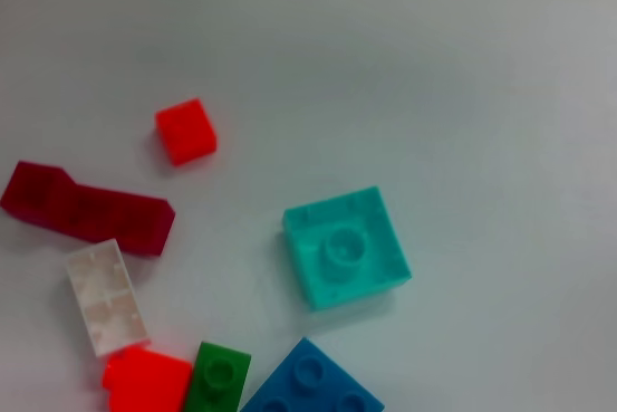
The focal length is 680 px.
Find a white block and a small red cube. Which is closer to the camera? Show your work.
White block: at (108, 297), depth ≈ 19.6 cm
Small red cube: at (186, 132), depth ≈ 21.7 cm
Comparison: 19.6 < 21.7
Answer: white block
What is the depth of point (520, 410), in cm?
21.0
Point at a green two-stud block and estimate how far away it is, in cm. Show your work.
Location: (210, 402)
Opposite edges: (188, 396), (237, 410)
Span in the image = √((237 − 188)² + (410 − 396)²) = 51 px
Actual span ≈ 1.4 cm
Depth = focal length × actual span / span in the image = 680 × 1.4 / 51 = 18.7 cm
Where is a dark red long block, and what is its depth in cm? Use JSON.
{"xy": [86, 209], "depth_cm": 20.5}
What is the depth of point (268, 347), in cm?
20.8
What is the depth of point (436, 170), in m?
0.231
